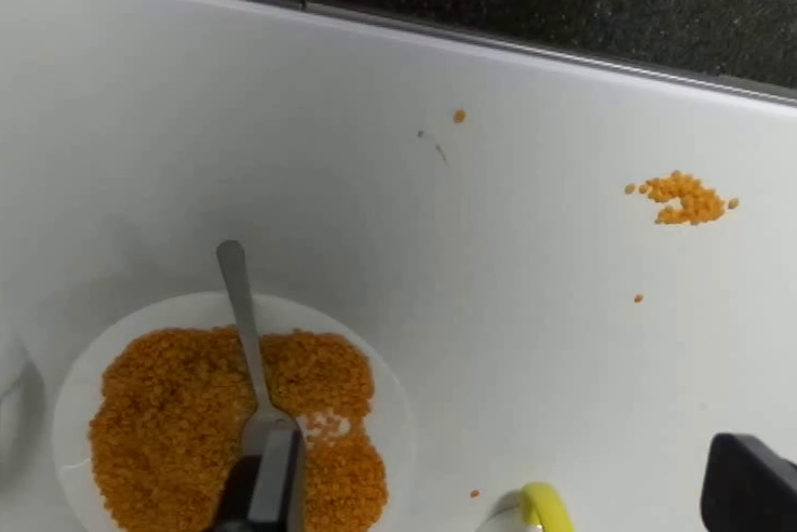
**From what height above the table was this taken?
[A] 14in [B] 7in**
[A]

